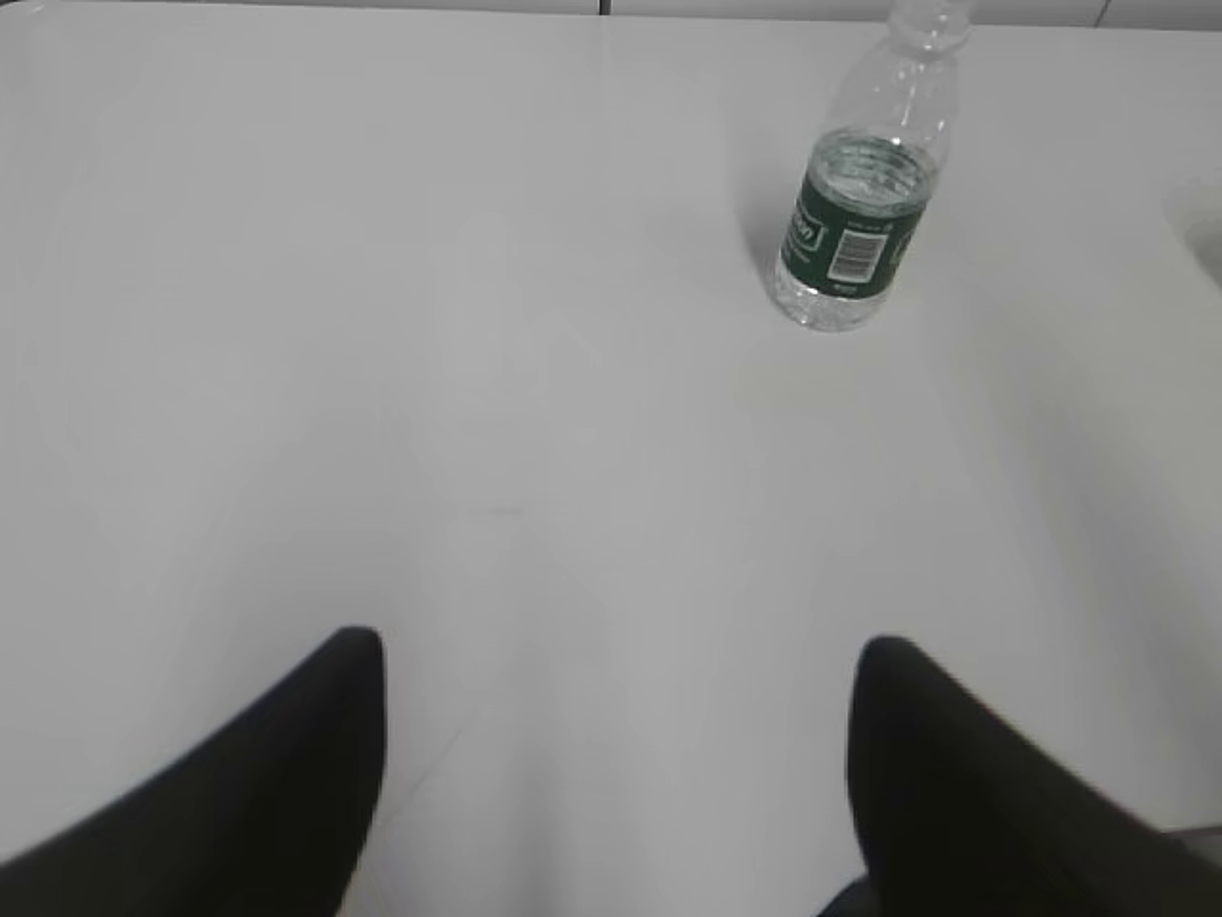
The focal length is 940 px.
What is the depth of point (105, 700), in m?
0.334
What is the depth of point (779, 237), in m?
0.535
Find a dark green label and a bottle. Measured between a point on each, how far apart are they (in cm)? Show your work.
Dark green label: pixel (842, 253), depth ≈ 44.6 cm
Bottle: pixel (884, 142), depth ≈ 41.7 cm
Gap in the image plane ≈ 4.5 cm
Depth gap = 44.6 - 41.7 = 2.9 cm
Total distance = sqrt(gap in the image plane^2 + depth gap^2) = sqrt(4.5^2 + 2.9^2) = 5.4 cm
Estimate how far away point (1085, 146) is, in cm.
62.1
